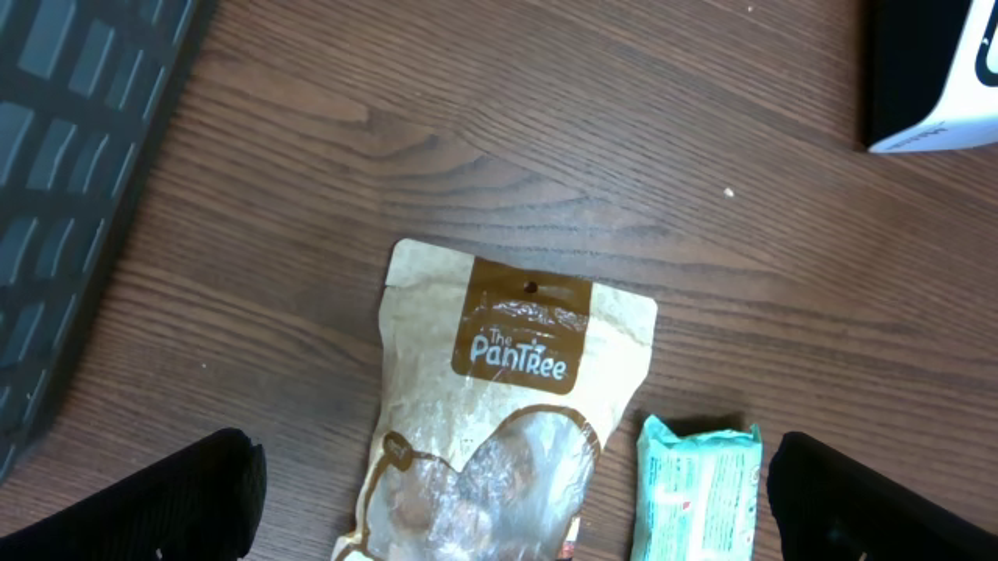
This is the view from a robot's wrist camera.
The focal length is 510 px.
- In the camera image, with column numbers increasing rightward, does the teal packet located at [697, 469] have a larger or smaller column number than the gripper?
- larger
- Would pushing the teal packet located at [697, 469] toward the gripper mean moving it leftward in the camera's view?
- yes
